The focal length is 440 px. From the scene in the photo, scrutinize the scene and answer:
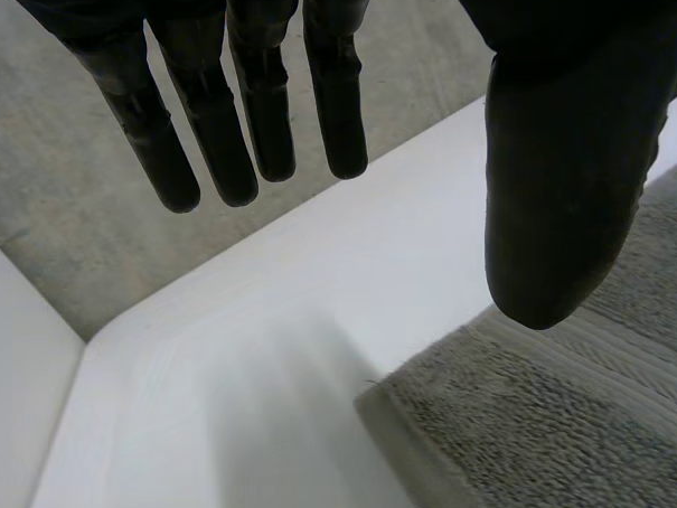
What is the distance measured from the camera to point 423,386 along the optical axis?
223mm

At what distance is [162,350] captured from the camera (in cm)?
39.3

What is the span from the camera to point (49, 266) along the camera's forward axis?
498mm

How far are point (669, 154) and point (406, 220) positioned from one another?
0.196 metres

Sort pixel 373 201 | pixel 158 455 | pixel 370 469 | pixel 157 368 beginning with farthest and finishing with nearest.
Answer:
pixel 373 201, pixel 157 368, pixel 158 455, pixel 370 469

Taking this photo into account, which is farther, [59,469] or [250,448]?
[59,469]

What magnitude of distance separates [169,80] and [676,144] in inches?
18.74

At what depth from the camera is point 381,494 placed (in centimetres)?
18.2

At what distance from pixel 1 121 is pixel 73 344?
0.806ft

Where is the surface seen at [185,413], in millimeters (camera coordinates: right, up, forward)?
(-104, -108, 295)

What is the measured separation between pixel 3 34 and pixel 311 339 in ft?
1.426

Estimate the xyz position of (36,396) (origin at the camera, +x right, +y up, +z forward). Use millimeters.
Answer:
(-258, -122, 370)

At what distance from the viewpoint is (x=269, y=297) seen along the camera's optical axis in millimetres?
390

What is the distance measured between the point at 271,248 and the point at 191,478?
0.923 feet

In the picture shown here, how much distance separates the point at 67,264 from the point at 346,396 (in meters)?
0.419

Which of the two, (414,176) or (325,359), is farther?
(414,176)

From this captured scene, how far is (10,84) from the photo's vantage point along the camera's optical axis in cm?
44.2

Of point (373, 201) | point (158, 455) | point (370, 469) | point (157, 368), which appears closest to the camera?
point (370, 469)

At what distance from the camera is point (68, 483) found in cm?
28.9

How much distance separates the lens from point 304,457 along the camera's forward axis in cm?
21.6

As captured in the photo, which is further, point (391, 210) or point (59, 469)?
point (391, 210)

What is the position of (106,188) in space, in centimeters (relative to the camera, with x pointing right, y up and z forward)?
(-26.5, 7.5, 49.8)

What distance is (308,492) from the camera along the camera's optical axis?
19.7 centimetres
